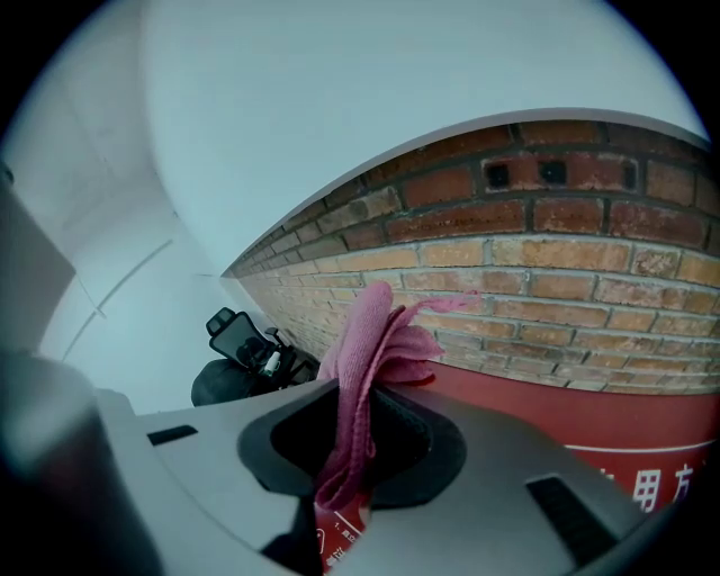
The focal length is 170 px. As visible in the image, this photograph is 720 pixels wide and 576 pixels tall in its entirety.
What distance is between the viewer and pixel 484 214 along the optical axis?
0.199m

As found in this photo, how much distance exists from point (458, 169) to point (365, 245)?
0.791 feet

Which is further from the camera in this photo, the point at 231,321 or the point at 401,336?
the point at 231,321

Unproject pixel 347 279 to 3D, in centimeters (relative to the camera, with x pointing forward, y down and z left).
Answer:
(51.3, -5.4, 2.7)

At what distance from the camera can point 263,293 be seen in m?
1.322

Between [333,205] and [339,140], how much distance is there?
0.799 feet

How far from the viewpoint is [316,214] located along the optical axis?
0.401m

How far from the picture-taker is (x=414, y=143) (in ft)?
0.356

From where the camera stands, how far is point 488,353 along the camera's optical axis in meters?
0.353

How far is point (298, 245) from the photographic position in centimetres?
54.5

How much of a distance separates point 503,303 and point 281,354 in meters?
1.878

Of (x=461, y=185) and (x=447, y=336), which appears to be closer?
(x=461, y=185)

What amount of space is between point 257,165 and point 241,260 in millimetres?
1198

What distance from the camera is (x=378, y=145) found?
109 mm

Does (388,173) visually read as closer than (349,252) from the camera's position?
Yes

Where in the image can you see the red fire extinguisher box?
(529, 411)

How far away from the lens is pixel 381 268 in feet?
1.309

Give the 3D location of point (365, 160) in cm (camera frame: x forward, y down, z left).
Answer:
(12.3, -11.9, -0.8)
